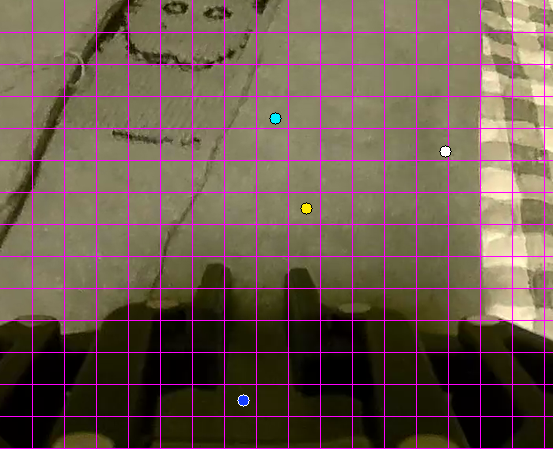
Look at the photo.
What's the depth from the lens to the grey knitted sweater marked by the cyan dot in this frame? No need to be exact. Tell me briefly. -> Somewhere near 0.22 m.
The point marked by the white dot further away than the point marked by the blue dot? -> Yes.
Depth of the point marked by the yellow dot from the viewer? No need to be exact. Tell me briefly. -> Roughly 0.20 m from the viewpoint.
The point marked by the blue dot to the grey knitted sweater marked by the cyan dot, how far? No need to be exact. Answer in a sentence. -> I get 0.12 m.
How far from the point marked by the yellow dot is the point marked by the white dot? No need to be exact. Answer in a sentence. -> They're about 0.06 m apart.
